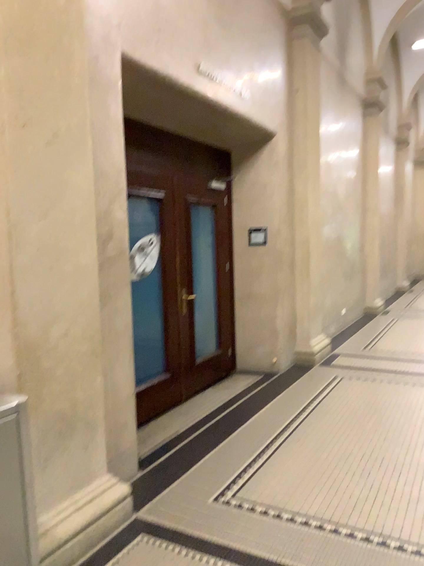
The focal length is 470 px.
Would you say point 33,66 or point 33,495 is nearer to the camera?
point 33,495

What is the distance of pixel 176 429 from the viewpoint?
3.89 meters

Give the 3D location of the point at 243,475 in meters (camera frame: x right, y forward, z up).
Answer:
(0.20, 3.09, -1.27)

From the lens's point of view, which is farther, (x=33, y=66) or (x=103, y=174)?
(x=103, y=174)

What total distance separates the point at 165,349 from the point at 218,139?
2222 mm

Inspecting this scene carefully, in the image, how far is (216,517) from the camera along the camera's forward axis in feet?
8.57

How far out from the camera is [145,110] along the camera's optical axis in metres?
3.78

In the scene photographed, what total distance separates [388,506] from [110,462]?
1625 millimetres

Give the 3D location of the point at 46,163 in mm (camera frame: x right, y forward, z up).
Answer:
(-782, 2219, 552)

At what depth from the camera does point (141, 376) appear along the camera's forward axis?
409 cm

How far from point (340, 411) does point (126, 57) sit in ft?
10.8

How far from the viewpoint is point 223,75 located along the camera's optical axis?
4234mm

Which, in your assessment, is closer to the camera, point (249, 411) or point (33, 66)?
point (33, 66)

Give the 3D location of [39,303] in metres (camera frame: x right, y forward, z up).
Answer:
(-0.80, 2.19, -0.10)

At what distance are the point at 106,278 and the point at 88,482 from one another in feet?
3.71

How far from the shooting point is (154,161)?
4219 mm

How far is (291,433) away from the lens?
376 centimetres

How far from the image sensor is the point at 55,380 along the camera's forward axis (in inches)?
90.0

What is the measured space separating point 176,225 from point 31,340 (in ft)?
8.20

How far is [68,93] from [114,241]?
0.92 m

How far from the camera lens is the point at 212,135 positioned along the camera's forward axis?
4.72 m

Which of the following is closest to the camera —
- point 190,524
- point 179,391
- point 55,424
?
point 55,424

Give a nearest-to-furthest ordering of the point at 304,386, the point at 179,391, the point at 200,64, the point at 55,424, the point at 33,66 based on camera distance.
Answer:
the point at 33,66
the point at 55,424
the point at 200,64
the point at 179,391
the point at 304,386
